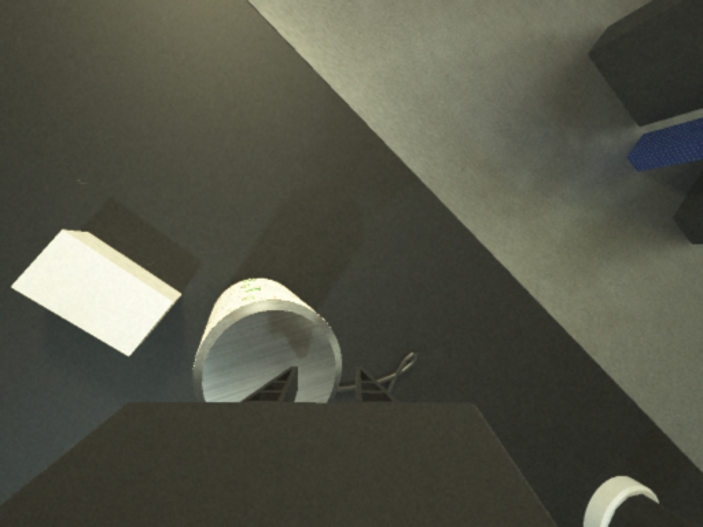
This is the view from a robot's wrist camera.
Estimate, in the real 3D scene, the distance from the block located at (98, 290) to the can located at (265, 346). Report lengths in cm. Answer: 12.3 cm.
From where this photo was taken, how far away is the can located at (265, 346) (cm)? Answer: 16.1 cm.
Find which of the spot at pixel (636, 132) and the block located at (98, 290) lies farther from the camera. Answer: The spot at pixel (636, 132).
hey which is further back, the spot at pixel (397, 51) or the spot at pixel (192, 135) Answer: The spot at pixel (397, 51).
